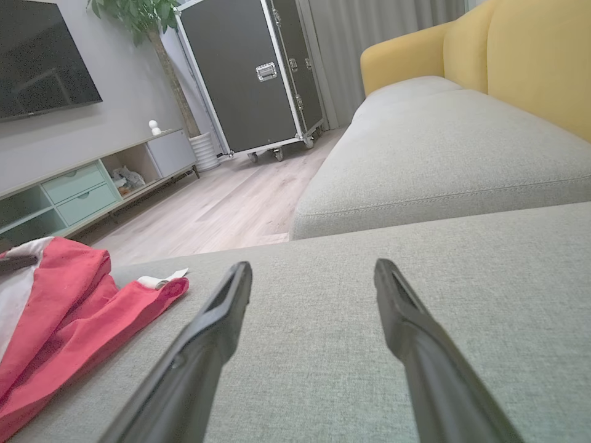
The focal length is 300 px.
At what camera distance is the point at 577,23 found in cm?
56.8

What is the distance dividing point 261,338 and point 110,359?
0.143m

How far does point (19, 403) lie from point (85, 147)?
8.835 ft

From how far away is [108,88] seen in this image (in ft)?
8.812

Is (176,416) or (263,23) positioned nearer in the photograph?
(176,416)

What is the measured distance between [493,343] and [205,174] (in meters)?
3.160

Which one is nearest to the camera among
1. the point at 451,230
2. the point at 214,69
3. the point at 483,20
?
the point at 451,230

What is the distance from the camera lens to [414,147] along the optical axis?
0.633 metres

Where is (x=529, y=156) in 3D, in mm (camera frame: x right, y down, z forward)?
(378, -105, 476)

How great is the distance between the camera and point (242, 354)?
0.715ft

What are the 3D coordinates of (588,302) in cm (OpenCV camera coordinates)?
(18.3, 5.0, 17.3)

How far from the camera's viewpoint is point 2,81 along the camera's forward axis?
189.7cm

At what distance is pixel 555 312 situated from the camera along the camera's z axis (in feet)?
0.567

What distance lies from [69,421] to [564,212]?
0.465 meters

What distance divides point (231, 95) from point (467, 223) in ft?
8.398

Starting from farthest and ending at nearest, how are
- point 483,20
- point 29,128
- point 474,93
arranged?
point 29,128, point 483,20, point 474,93

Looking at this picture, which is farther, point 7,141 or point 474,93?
point 7,141

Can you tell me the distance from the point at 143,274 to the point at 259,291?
9.21 inches

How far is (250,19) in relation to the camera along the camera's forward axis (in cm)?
227.7

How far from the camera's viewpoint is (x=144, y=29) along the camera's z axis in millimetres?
2986

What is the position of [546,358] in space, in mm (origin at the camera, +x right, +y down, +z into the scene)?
(136, 73, 149)

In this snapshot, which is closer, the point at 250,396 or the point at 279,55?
the point at 250,396

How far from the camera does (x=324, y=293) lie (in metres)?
0.257
